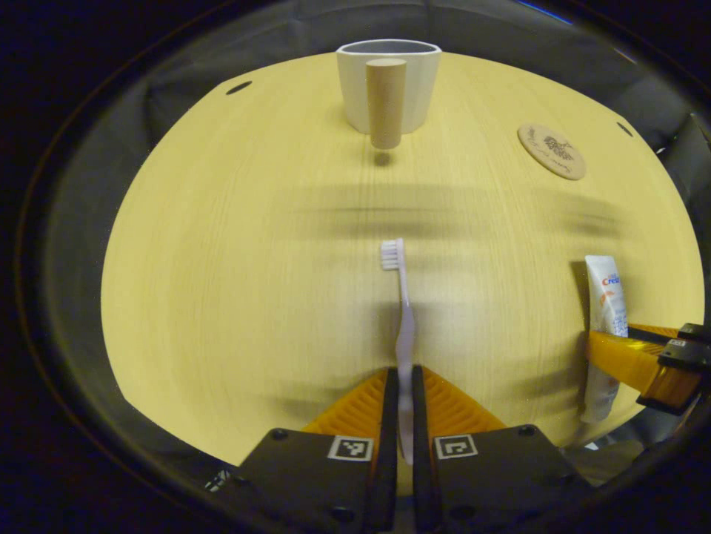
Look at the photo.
What is the distance between the camera and the spot at x=264, y=125?

About 21.9 cm

What is the Euclidean distance between the spot at x=350, y=222 and the spot at x=246, y=342?

About 12.3 cm

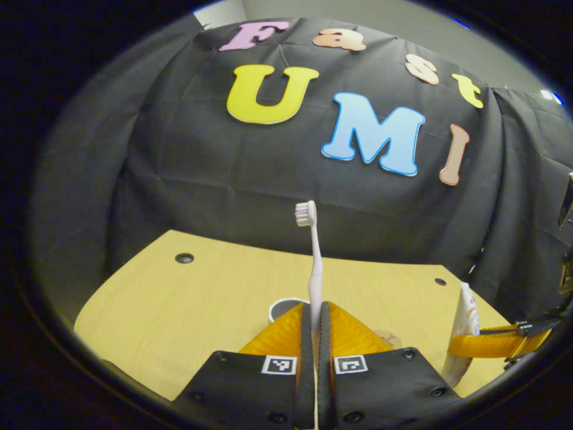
What is the distance between the camera and the spot at x=399, y=166?

About 63.6 cm

What is the Euclidean distance between the spot at x=339, y=174 and the spot at x=399, y=166?

About 25.5 cm

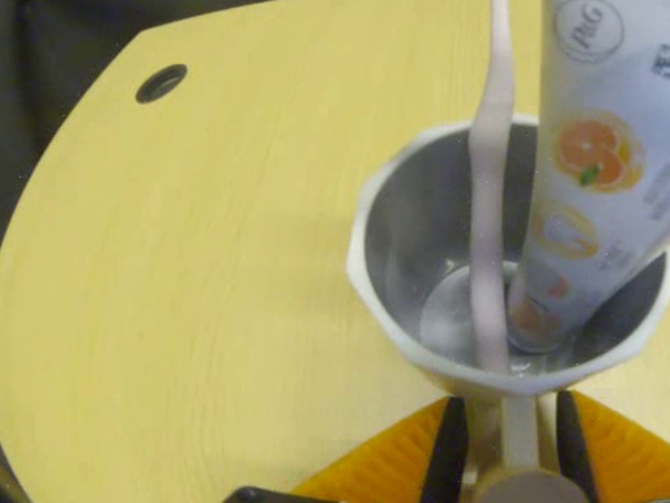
What is the distance between the camera and the spot at x=200, y=25?

About 38.5 cm

What is the Euclidean distance between the spot at x=210, y=208 and the spot at x=413, y=59?

About 17.5 cm

